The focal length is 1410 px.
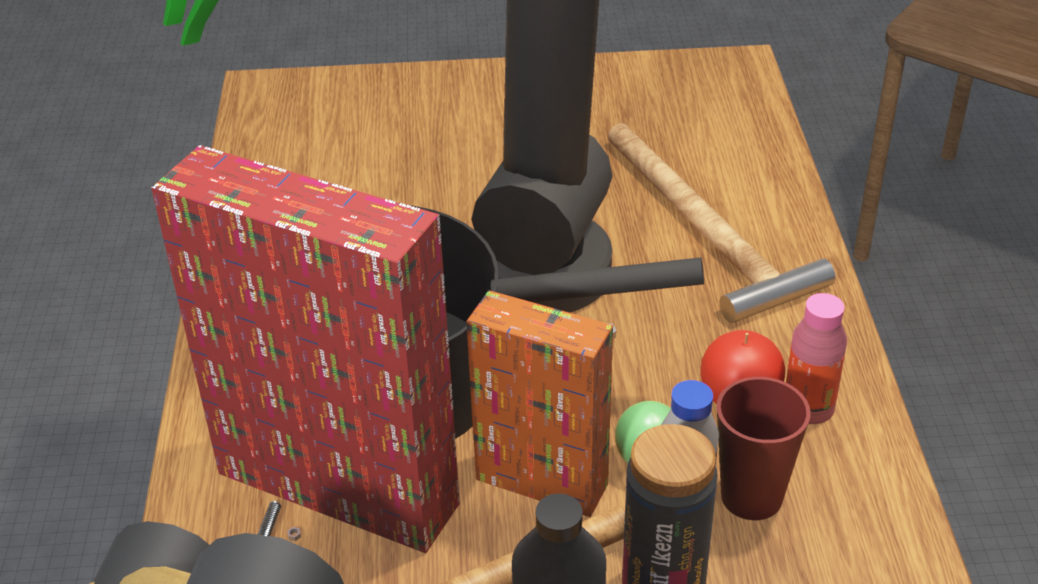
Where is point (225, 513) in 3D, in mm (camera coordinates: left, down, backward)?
(234, 177, -1123)

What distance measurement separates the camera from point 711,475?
0.956 metres

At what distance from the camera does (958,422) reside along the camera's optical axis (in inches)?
87.44

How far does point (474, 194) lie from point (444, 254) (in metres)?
0.199

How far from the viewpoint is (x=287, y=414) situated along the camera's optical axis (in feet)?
3.470

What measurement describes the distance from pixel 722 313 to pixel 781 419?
0.208 m

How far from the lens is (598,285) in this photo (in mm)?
1135

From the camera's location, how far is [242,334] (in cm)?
102.1

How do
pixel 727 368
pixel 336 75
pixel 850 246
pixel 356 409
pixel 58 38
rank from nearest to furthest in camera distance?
pixel 356 409, pixel 727 368, pixel 336 75, pixel 850 246, pixel 58 38

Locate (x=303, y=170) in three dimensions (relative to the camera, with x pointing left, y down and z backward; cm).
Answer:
(22.5, -12.8, -147.6)

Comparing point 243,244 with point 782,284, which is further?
point 782,284

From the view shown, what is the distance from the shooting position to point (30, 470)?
218.1 cm

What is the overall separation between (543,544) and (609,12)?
2445 millimetres

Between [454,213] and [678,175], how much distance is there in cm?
23.6

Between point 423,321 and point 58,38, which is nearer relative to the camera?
point 423,321

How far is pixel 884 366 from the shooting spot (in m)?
1.236

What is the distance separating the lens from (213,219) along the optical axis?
3.132ft
